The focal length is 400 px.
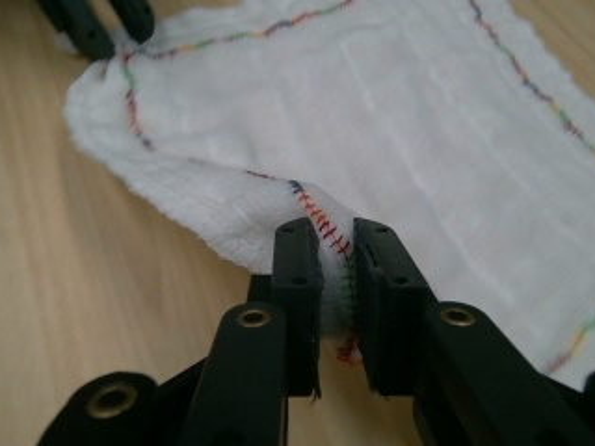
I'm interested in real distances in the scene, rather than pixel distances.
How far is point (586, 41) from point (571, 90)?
0.053 metres

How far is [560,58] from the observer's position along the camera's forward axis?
24.7 cm

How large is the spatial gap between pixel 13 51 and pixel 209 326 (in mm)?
176

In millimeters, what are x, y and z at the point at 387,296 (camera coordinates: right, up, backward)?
(17, -14, -78)

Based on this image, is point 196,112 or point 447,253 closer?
point 447,253

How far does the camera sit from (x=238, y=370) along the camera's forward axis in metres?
0.058

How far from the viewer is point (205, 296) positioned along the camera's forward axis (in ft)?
0.507

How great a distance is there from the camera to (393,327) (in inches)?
3.09

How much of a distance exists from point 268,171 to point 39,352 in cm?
11.2

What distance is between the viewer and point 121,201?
0.557ft

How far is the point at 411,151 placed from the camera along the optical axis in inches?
7.81

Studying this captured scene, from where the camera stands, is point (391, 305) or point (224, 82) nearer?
point (391, 305)

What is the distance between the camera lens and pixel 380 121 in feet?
0.675

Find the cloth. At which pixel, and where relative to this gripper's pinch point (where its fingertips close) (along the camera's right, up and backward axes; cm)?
(426,121), offset (5.8, 6.1, -9.7)

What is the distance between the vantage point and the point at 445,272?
16.9cm

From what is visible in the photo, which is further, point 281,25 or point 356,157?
point 281,25

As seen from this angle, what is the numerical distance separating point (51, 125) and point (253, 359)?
0.578 feet

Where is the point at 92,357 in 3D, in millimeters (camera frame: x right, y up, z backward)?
(-72, -47, -140)
